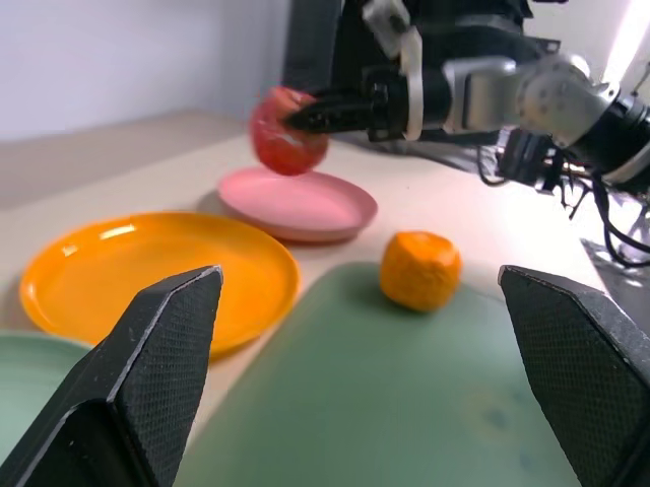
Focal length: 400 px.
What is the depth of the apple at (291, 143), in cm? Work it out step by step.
True size ~ 7.8 cm
Edges: (271, 90), (302, 173)
Size in pixels = sqrt((302 - 271)**2 + (173 - 90)**2) = 89 px
Depth = focal length * true size / size in pixels = 400 * 7.8 / 89 = 35.1 cm
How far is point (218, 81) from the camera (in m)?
0.951
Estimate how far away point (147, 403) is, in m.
0.063
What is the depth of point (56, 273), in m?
0.300
